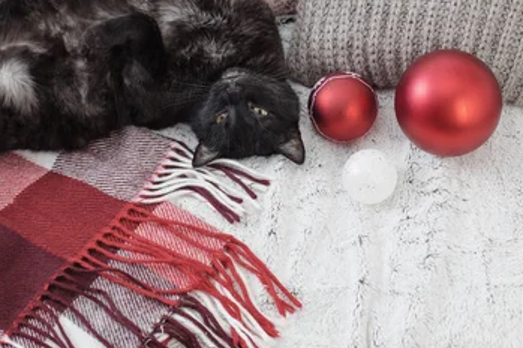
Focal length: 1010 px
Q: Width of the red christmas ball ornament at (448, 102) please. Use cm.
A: 9.9
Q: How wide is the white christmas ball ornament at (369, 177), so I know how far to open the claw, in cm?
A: 5.2
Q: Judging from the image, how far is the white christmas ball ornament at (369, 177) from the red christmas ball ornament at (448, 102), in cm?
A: 10.1
